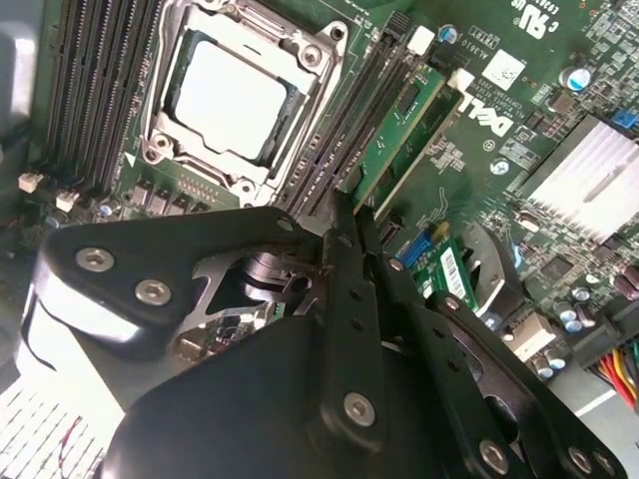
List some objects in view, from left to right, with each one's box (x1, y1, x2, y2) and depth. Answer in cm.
- white plastic connector: [18, 173, 44, 194]; 19.8 cm
- green computer motherboard: [21, 0, 639, 366]; 17.8 cm
- white plastic connector: [56, 192, 80, 213]; 20.2 cm
- black RAM slot: [99, 0, 161, 189]; 18.5 cm
- white plastic connector: [406, 26, 435, 56]; 14.4 cm
- white plastic connector: [447, 68, 475, 93]; 14.8 cm
- white plastic connector: [507, 312, 556, 362]; 20.9 cm
- silver heatsink: [522, 116, 639, 243]; 16.7 cm
- cylindrical capacitor: [533, 356, 554, 379]; 23.0 cm
- cylindrical capacitor: [544, 348, 566, 370]; 22.4 cm
- cylindrical capacitor: [553, 301, 582, 333]; 20.7 cm
- cylindrical capacitor: [559, 67, 592, 92]; 15.2 cm
- cylindrical capacitor: [571, 286, 591, 302]; 20.8 cm
- cylindrical capacitor: [575, 304, 597, 328]; 20.6 cm
- multicolored wire bundle: [591, 342, 639, 412]; 19.1 cm
- cylindrical capacitor: [612, 275, 639, 301]; 19.8 cm
- cylindrical capacitor: [623, 265, 639, 289]; 19.6 cm

